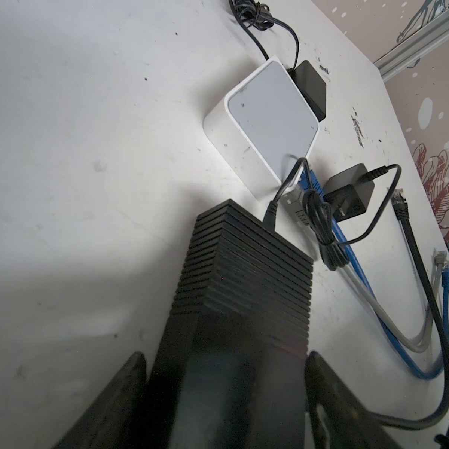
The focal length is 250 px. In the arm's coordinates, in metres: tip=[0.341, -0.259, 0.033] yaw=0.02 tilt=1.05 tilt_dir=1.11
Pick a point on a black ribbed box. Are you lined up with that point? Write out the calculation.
Black ribbed box: pixel (225, 388)
Where the gripper would land, going straight down: (222, 364)
Offset right in the picture: about -0.002 m
Offset up in the picture: about -0.006 m
Picture right, in the arm's axes = (cos(yaw), sin(yaw)) = (cos(0.02), sin(0.02)) = (1.000, 0.020)
Picture up, in the arm's axes = (-sin(yaw), cos(yaw)) = (-0.020, 1.000)
Move = offset right * picture right + offset up * picture up = -0.002 * (1.000, 0.020) + (-0.006) * (-0.020, 1.000) = (-0.002, -0.006) m
New position = tip + move = (0.341, -0.259) + (-0.002, -0.006) = (0.339, -0.265) m
Distance to move = sqrt((-0.002)^2 + (-0.006)^2) = 0.006 m
Lined up (within 0.02 m)? 0.006 < 0.02, so yes
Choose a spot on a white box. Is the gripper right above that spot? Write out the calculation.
White box: pixel (262, 125)
Where the gripper would land, going straight down: (222, 364)
Offset right in the picture: about 0.031 m
Offset up in the picture: about 0.124 m
Picture right, in the arm's axes = (cos(yaw), sin(yaw)) = (cos(0.02), sin(0.02)) = (1.000, 0.020)
Picture up, in the arm's axes = (-sin(yaw), cos(yaw)) = (-0.020, 1.000)
Move = offset right * picture right + offset up * picture up = 0.031 * (1.000, 0.020) + 0.124 * (-0.020, 1.000) = (0.029, 0.125) m
New position = tip + move = (0.341, -0.259) + (0.029, 0.125) = (0.370, -0.134) m
Distance to move = sqrt(0.029^2 + 0.125^2) = 0.128 m
Lined up (within 0.02 m)? 0.128 >= 0.02, so no
